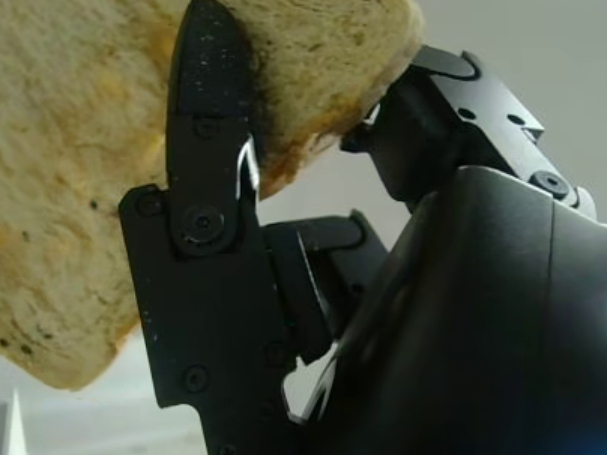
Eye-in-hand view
Looking at this photo, would you say the spot at pixel (194,263) is nearer to the camera than the spot at pixel (57,428)? Format: JSON
=> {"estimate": true}
Give me the range from the camera to the spot at pixel (193,253). Answer in centimetres. Format: JSON
=> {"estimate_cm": 7.5}
What is the depth value of the spot at pixel (250,406)? Answer in centimetres. Format: JSON
=> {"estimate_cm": 6.9}
How far back from the lens is the spot at pixel (284,36)? Answer in centimetres. Format: JSON
=> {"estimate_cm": 10.4}
